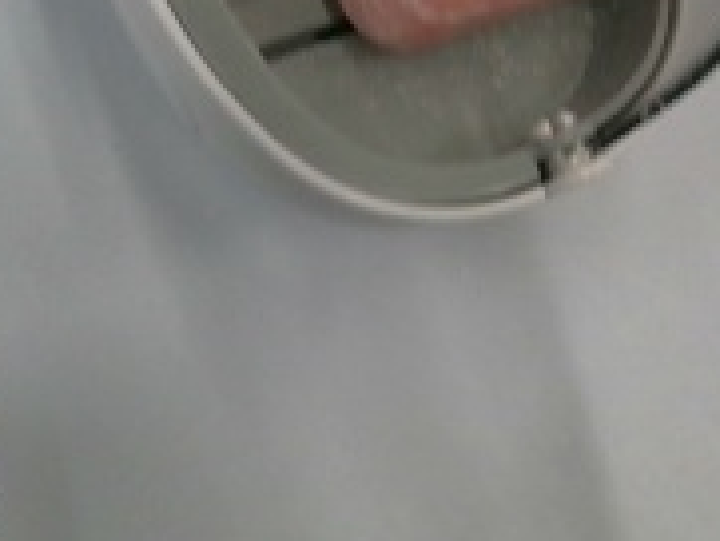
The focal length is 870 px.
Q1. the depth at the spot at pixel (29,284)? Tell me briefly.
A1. Maybe 157 millimetres.

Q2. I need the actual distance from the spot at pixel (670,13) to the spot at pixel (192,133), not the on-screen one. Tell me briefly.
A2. About 87 millimetres apart.

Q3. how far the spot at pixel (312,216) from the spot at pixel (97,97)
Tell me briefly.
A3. Looks like 45 millimetres.

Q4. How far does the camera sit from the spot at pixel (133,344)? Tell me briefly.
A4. Maybe 158 millimetres.

